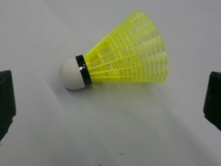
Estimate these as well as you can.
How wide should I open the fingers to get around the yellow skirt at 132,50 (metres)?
0.053
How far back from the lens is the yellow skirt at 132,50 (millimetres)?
142
